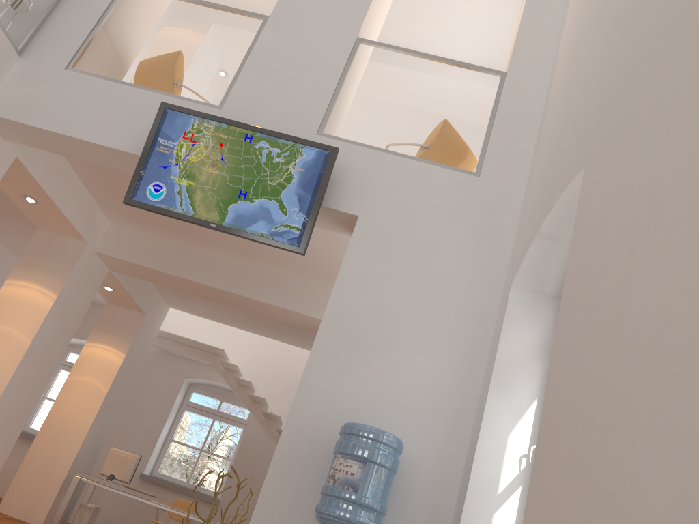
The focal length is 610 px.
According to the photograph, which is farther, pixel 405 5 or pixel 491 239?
pixel 405 5

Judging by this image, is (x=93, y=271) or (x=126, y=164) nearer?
(x=126, y=164)

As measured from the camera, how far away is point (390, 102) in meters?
4.91

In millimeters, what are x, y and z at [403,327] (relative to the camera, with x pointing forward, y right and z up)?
(4042, 358, -440)

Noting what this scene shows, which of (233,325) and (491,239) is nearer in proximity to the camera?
(491,239)

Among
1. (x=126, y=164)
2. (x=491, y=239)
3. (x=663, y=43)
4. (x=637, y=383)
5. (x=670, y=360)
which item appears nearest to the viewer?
(x=670, y=360)

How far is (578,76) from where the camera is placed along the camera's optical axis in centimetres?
355

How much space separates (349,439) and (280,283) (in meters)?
3.67

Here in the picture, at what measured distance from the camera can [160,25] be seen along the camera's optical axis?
17.3ft

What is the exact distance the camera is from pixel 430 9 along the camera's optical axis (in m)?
7.53

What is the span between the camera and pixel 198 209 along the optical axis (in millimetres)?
4332

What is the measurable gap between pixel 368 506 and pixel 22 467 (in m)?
6.58

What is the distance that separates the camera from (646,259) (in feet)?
5.21

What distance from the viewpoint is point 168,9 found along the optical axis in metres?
5.35

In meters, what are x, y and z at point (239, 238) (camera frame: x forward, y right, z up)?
(6.43, -1.17, 0.25)

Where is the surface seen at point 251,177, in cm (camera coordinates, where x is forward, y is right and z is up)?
(435, -70, 61)

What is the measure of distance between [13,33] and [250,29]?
6.29ft

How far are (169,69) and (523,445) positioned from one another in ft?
13.0

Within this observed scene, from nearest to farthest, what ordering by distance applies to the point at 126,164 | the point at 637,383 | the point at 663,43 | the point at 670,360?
the point at 670,360 < the point at 637,383 < the point at 663,43 < the point at 126,164

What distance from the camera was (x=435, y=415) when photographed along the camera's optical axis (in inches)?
149

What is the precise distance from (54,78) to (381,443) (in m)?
3.96

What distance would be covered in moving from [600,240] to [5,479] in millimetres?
10475

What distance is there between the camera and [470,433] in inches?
147
